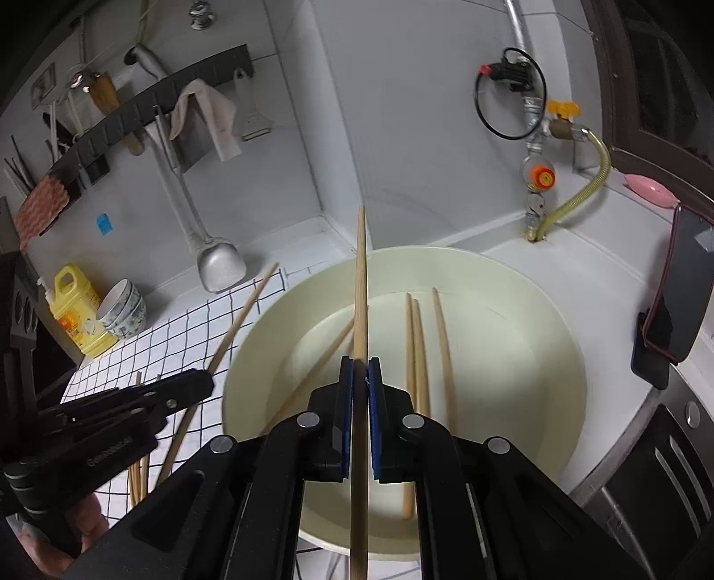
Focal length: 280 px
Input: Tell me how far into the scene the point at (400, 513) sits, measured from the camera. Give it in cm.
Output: 15.3
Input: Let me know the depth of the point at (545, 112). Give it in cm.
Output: 23.9
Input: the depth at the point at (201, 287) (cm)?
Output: 52.3
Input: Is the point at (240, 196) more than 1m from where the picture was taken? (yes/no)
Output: no
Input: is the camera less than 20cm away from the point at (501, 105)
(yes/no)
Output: no
